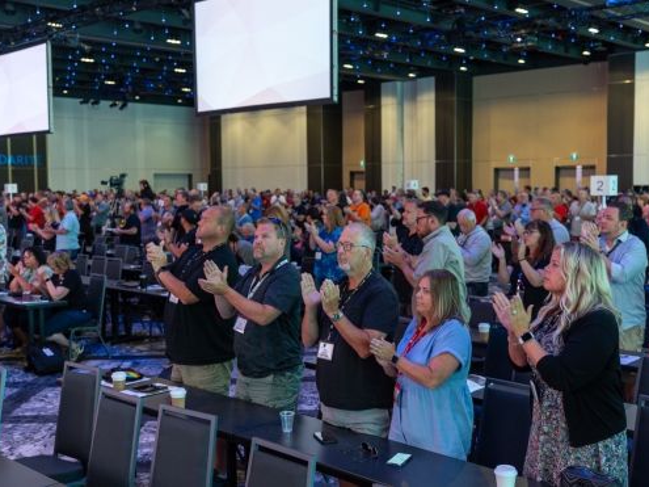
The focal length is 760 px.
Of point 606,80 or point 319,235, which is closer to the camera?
point 319,235

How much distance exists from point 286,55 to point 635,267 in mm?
3232

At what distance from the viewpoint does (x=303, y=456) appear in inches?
96.3

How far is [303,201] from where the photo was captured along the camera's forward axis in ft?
62.6

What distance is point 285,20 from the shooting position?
629cm

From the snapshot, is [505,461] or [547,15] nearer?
[505,461]

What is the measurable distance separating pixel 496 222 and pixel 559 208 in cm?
125

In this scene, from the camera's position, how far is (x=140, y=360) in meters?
7.69

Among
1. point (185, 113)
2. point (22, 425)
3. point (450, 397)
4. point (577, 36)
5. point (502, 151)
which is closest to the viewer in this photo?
point (450, 397)

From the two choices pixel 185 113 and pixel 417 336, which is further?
pixel 185 113

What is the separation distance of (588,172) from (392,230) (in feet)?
36.5

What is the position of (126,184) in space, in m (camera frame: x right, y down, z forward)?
(-7.71, -2.30, 30.20)

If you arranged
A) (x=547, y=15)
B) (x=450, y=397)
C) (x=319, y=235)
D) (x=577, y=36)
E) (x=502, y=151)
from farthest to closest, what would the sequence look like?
(x=502, y=151) > (x=577, y=36) > (x=547, y=15) > (x=319, y=235) > (x=450, y=397)

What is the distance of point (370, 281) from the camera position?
337 cm

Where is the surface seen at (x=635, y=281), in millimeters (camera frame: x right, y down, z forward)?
(2010, 246, 4846)

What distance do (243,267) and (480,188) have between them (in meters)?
17.3

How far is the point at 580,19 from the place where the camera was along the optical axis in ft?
48.5

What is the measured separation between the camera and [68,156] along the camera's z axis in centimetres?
2894

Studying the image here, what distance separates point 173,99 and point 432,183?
12.4 meters

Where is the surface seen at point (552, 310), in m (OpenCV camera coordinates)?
(0.87, 0.25, 2.86)

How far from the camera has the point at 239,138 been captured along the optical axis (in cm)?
2944

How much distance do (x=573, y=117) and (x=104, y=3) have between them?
13900 mm

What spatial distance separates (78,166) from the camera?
2918 centimetres
